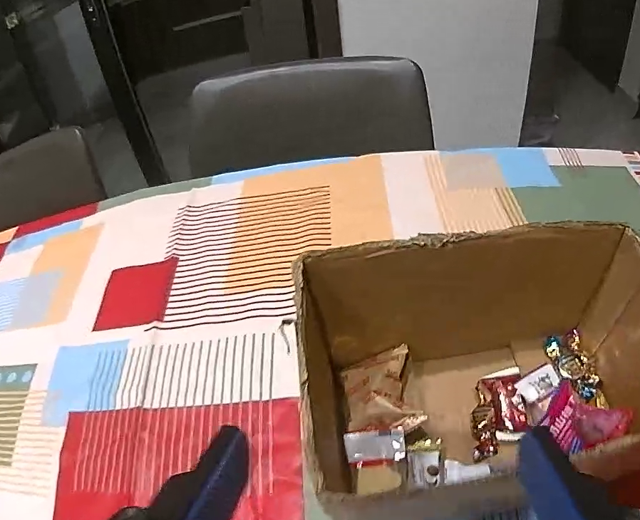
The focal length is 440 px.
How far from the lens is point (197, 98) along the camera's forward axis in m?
0.647

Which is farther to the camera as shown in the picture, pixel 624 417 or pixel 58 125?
pixel 58 125

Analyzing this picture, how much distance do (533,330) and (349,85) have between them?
0.453m

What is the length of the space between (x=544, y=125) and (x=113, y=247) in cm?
161.6

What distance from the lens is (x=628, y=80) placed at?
6.684 feet

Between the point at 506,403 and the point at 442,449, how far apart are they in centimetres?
6.2

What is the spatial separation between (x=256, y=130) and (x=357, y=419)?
491mm

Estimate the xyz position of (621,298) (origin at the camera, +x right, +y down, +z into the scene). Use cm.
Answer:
(22.1, 2.3, 26.8)

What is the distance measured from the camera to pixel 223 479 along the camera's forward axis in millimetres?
96

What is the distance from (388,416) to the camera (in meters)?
0.294

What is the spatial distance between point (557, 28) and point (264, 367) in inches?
142.91

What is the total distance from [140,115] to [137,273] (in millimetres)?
1175

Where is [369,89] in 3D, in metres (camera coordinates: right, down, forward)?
(0.067, -0.257, 0.620)

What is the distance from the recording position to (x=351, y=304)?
0.297 m

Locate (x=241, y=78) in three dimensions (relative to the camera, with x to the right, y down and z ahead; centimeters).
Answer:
(-12.9, -28.4, 63.8)

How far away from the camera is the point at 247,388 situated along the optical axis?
0.382m

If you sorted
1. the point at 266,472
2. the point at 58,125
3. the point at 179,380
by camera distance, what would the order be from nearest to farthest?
the point at 266,472 → the point at 179,380 → the point at 58,125

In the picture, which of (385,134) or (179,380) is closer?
(179,380)

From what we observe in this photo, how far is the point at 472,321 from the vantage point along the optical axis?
1.059ft

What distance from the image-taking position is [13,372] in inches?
17.46

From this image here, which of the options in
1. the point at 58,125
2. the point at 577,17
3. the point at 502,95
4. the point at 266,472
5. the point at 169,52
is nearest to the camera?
the point at 266,472

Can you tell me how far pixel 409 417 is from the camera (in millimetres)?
294

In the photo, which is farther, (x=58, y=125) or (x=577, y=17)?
(x=577, y=17)
